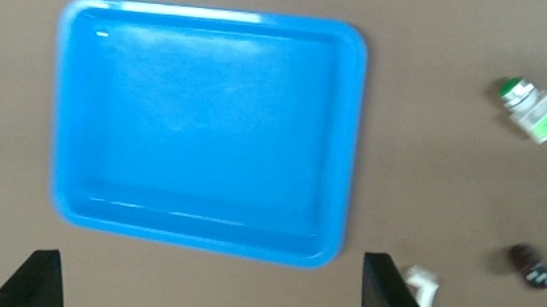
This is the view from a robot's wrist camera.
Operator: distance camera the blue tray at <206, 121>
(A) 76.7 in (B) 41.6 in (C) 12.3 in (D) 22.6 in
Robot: D
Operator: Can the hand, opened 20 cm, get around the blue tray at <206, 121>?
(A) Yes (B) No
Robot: B
